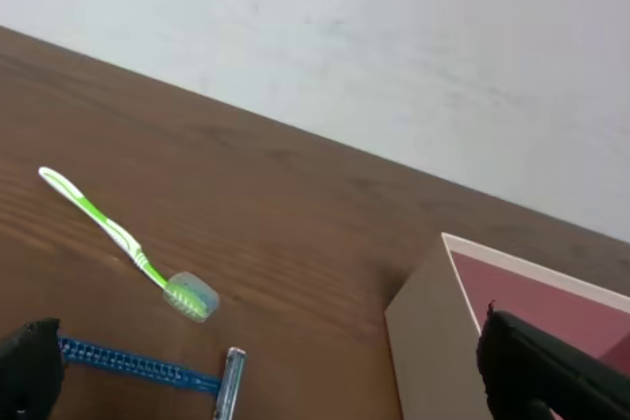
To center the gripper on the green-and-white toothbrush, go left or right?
left
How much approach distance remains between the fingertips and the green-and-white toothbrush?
6.4 inches
